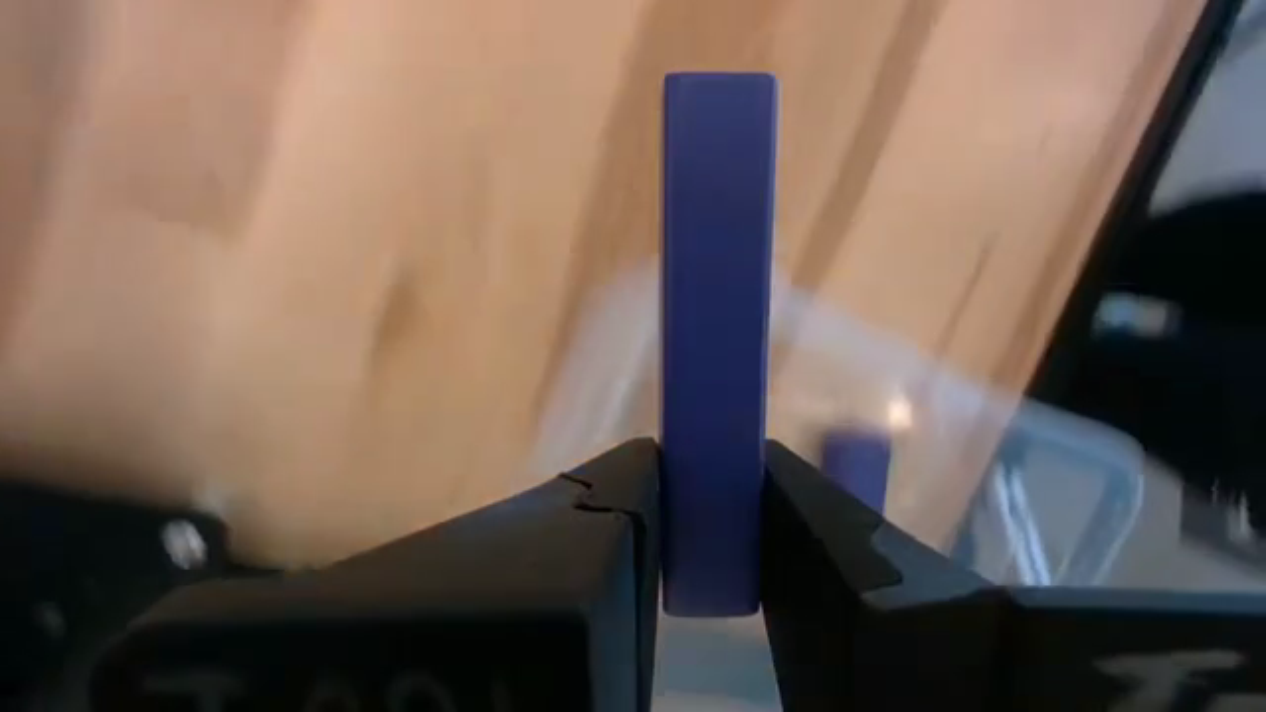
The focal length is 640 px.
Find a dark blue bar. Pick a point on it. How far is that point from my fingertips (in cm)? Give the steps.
Where the fingertips would meet: at (698, 474), depth ≈ 11.0 cm
Dark blue bar: at (719, 105), depth ≈ 7.5 cm
Forward = object depth - fingertip depth = 7.5 - 11.0 = -3.5 cm
Right of the fingertips ≈ -0.1 cm
Down from the fingertips ≈ -4.9 cm
Distance = √(forward² + right² + down²) = √((-3.5)² + (-0.1)² + (-4.9)²) = 6.0 cm
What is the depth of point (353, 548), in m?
0.215
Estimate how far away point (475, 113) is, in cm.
19.6
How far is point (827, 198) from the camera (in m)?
0.245
